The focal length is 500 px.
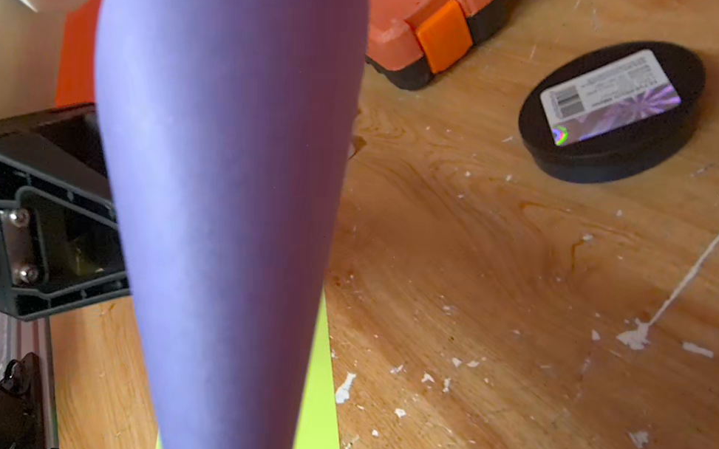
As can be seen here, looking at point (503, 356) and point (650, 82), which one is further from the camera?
point (650, 82)

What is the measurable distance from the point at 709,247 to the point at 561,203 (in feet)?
0.223

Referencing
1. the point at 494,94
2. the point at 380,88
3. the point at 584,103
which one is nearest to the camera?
the point at 584,103

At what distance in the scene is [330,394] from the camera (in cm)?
30.1

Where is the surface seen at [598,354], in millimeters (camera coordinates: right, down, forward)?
(104, 57, 261)

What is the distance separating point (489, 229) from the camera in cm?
33.3

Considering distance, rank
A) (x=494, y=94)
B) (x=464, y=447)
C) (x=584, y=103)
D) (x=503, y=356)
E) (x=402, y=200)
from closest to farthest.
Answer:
(x=464, y=447)
(x=503, y=356)
(x=584, y=103)
(x=402, y=200)
(x=494, y=94)

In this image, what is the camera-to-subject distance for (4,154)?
14.9 cm

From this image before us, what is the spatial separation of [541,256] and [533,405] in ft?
0.268

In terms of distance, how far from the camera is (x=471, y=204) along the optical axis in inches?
13.83

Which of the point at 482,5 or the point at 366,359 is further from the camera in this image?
the point at 482,5

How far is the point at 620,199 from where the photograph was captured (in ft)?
1.016

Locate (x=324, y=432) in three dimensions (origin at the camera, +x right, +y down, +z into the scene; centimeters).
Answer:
(-2.1, 11.3, 28.6)

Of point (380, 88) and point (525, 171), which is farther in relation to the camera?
point (380, 88)

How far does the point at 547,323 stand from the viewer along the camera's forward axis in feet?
0.917

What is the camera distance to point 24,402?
416mm

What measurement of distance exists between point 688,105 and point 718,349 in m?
0.117

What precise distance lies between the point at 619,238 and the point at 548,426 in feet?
0.329

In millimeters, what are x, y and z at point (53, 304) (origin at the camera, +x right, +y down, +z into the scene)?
(-122, 29, 174)

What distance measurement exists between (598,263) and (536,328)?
0.044 m

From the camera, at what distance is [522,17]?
0.452 meters

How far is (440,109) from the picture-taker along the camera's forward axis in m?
0.428

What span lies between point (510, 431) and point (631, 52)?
0.706 ft
